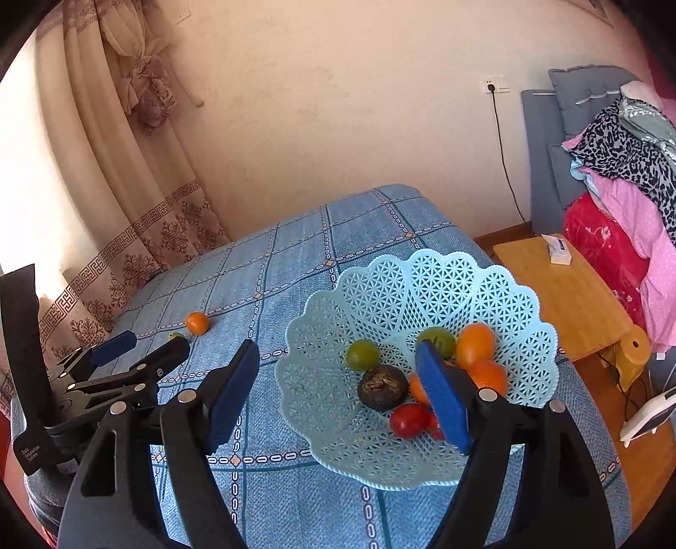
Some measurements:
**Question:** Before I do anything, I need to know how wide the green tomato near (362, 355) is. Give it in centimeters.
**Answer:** Approximately 3.0 cm.

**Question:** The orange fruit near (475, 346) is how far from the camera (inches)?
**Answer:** Approximately 7.0 in.

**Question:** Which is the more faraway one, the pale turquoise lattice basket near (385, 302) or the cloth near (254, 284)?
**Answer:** The cloth.

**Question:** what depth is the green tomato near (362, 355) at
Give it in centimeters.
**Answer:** Approximately 21.4 cm.

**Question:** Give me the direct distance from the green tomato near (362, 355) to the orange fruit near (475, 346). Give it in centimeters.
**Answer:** Approximately 9.5 cm.

